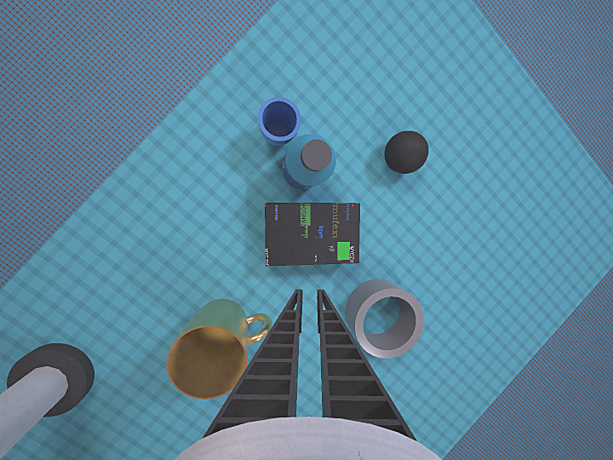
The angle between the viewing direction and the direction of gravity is 10 degrees.
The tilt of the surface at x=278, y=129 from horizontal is 0 degrees.
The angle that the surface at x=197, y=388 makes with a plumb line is 1 degree.
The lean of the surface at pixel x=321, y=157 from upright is 90 degrees.
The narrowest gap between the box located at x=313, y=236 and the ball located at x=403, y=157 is 6.8 centimeters.
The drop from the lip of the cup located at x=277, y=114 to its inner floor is 6.0 centimeters.
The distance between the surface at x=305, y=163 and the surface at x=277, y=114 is 11.9 centimeters.
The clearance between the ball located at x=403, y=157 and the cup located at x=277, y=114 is 12.4 centimeters.
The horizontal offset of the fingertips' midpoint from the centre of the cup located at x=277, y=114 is 14.5 centimeters.
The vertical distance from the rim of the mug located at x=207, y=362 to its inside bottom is 9.7 centimeters.
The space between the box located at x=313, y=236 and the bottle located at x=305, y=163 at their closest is 1.9 centimeters.
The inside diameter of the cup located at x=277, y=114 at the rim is 3.9 centimeters.
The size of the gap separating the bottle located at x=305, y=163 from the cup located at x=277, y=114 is 0.5 centimeters.
